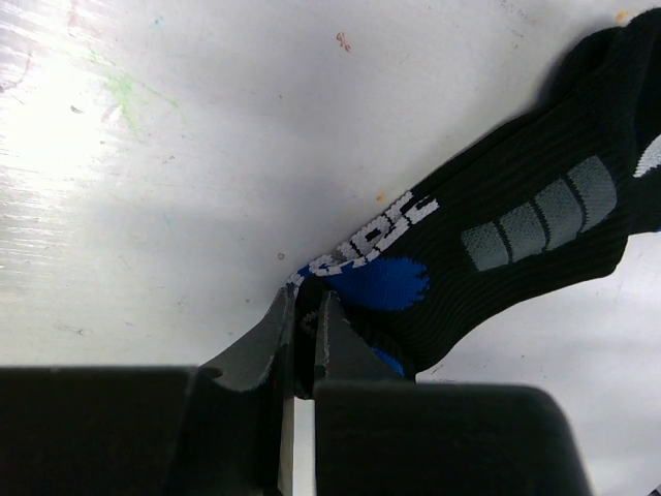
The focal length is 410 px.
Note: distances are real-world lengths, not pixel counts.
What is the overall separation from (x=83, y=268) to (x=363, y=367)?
10.2 centimetres

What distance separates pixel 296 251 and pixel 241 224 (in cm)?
2.4

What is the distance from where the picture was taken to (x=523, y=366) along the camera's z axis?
0.250 m

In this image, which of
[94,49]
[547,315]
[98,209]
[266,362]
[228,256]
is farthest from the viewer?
[547,315]

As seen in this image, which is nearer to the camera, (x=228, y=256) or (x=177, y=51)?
(x=177, y=51)

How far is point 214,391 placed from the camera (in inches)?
1.47

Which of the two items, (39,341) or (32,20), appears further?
(39,341)

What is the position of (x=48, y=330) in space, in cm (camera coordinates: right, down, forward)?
(-9.7, 2.7, 13.8)

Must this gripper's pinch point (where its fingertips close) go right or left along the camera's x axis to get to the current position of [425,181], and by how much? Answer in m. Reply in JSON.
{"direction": "right", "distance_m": 0.042}

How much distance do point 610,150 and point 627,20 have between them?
4.8 cm

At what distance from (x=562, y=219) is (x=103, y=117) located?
159mm

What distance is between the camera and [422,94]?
0.136 metres

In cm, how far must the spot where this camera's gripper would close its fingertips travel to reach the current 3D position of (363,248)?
2.7

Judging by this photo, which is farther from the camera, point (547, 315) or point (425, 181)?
point (547, 315)

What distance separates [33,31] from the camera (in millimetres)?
97

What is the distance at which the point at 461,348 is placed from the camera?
219mm

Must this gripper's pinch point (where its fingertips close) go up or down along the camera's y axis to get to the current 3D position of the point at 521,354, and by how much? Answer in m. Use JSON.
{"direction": "down", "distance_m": 0.045}

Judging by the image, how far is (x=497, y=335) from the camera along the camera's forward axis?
0.223m

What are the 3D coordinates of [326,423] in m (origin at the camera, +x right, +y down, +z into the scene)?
(0.000, 0.014, 0.032)

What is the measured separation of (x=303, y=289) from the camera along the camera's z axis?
5.77 inches

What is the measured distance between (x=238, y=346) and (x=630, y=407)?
386 millimetres

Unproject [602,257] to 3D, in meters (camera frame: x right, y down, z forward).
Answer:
(0.116, 0.003, 0.170)

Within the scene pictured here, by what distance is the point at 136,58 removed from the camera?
0.106 m

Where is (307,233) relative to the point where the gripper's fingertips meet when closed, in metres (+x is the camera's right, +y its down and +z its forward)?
(-0.002, -0.024, 0.001)

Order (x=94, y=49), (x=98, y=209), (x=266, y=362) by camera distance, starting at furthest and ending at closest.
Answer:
1. (x=98, y=209)
2. (x=94, y=49)
3. (x=266, y=362)

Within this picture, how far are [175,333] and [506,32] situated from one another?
6.31 inches

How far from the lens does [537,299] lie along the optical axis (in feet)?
0.713
